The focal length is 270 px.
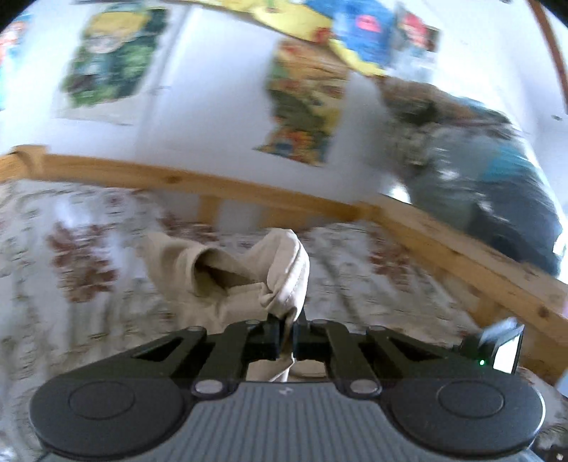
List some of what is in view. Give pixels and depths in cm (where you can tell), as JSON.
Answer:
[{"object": "wooden bed rail", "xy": [248, 192], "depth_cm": 69.0}, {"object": "beige garment", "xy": [227, 280]}, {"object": "floral cover", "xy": [71, 256], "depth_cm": 32.4}]

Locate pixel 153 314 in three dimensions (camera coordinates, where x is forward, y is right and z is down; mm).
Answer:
(365, -209, 106)

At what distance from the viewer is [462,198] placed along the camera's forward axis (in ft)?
1.76

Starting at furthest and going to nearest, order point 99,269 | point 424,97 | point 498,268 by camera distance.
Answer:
point 424,97
point 498,268
point 99,269

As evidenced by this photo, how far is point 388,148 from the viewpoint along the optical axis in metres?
0.75

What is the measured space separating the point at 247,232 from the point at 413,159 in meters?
0.51

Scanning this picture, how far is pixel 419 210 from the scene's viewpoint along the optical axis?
748 mm

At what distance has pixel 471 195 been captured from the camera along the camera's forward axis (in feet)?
1.69

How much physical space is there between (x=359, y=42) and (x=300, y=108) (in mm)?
357

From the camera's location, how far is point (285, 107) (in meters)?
0.70

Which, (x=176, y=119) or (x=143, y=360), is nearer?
(x=143, y=360)

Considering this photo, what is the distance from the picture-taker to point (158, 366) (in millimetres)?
64

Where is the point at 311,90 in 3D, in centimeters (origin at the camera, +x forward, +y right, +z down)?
(70.5, 7.5, -47.9)

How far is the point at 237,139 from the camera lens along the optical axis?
683 millimetres

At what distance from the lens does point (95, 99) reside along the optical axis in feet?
1.54

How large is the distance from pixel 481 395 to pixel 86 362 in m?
0.38

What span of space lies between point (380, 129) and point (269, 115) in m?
0.43

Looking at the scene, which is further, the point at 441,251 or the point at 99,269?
the point at 441,251
